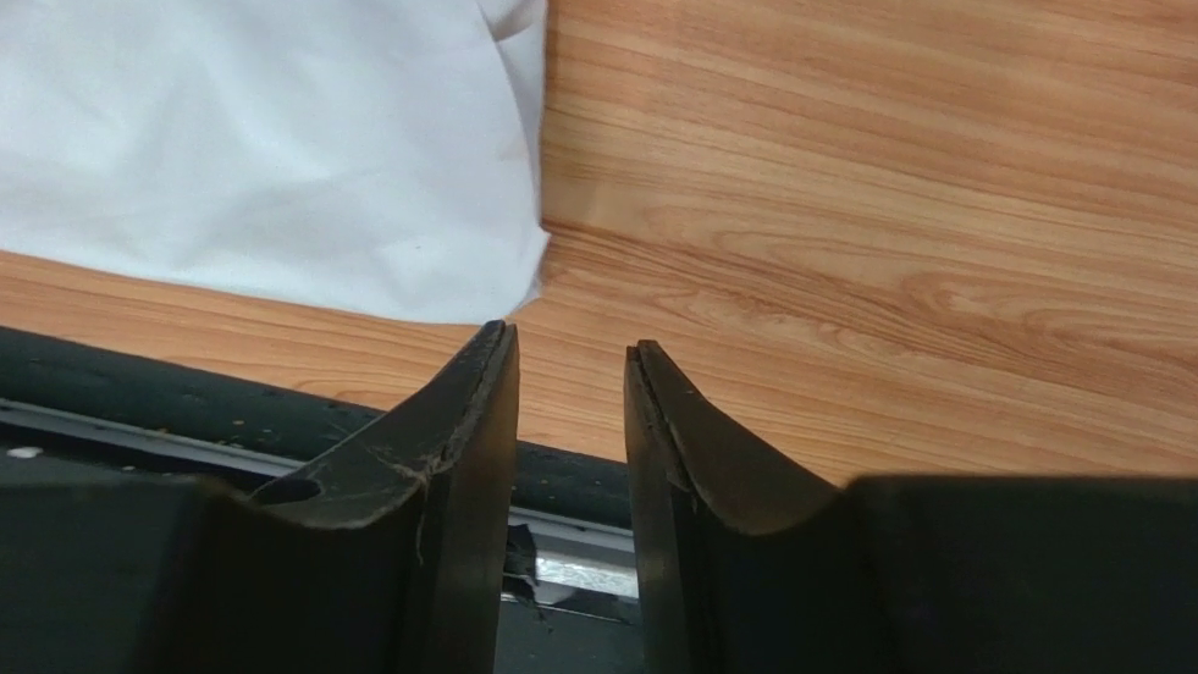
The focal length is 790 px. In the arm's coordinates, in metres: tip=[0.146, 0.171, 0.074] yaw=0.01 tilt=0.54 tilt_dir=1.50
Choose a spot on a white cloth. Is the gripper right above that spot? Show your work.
White cloth: pixel (174, 72)
Going straight down, the gripper lands at: (562, 244)
Offset right in the picture ≈ -0.096 m
Offset up in the picture ≈ 0.046 m
Picture right, in the arm's axes = (cos(yaw), sin(yaw)) = (cos(0.01), sin(0.01)) = (1.000, 0.010)
Picture up, in the arm's axes = (-sin(yaw), cos(yaw)) = (-0.010, 1.000)
Move = offset right · picture right + offset up · picture up = -0.096 · (1.000, 0.010) + 0.046 · (-0.010, 1.000) = (-0.096, 0.045) m
New position = tip + move = (0.146, 0.171) + (-0.096, 0.045) = (0.050, 0.216) m
Length of the move = √((-0.096)² + 0.045²) = 0.106 m
Lined up (within 0.02 m)? 0.106 ≥ 0.02, so no
